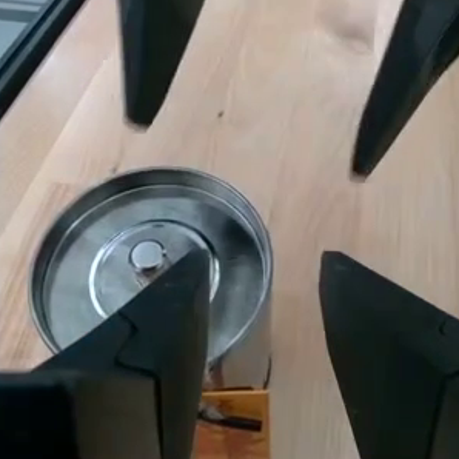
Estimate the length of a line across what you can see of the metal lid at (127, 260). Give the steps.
Actual span ≈ 7.2 cm
Edge pixels: (38, 254), (270, 270)
Apparent span = √((270 − 38)² + (270 − 254)²) = 233 px
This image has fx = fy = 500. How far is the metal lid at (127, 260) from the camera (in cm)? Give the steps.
Distance = focal length × actual span ÷ apparent span = 500 × 7.2 ÷ 233 = 15.5 cm
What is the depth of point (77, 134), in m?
0.314
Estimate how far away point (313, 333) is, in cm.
22.7
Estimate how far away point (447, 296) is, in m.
0.234
